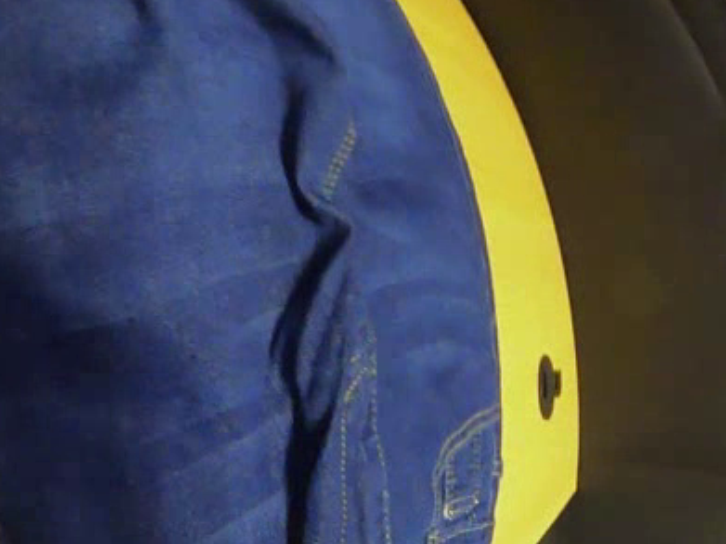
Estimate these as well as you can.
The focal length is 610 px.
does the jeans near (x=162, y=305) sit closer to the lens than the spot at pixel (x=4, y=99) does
No.
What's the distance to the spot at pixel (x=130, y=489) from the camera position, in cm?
Roughly 11.1 cm.
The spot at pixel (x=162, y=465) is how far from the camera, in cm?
Roughly 11.9 cm.
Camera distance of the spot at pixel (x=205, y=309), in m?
Roughly 0.139 m.
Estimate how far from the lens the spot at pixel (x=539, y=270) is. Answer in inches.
Roughly 19.2 in.
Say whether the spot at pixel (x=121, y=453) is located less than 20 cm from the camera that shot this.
Yes.
